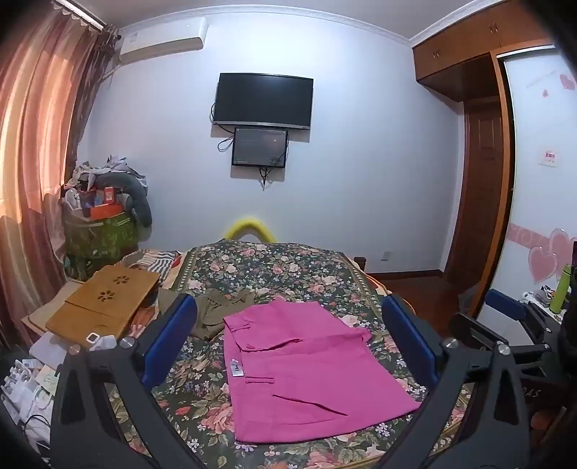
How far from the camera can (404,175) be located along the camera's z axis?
1.790 metres

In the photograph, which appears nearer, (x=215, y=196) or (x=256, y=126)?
(x=256, y=126)

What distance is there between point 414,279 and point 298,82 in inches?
86.36

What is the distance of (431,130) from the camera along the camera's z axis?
5.569 ft

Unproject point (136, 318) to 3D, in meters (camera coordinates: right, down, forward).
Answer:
(-0.526, 0.296, 0.588)

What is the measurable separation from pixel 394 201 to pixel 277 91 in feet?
4.477

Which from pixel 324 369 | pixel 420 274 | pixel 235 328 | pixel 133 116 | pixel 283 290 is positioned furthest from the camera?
pixel 420 274

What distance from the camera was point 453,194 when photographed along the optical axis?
1.927 meters

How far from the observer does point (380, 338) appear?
1.567ft

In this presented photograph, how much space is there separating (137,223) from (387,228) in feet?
7.287

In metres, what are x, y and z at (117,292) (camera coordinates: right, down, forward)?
(-0.663, 0.230, 0.643)

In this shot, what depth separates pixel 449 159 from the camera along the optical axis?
1808mm

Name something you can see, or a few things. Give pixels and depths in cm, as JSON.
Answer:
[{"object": "bedspread", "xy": [289, 267], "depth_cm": 93.2}, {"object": "olive garment", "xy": [213, 314], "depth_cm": 62.3}, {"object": "pink pants", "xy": [307, 368], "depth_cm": 35.0}]

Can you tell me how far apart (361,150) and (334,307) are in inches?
56.69

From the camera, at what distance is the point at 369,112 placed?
1.597 meters

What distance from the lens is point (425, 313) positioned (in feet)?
4.939

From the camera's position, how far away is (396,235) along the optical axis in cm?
194.6

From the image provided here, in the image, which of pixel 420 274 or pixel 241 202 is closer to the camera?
pixel 241 202
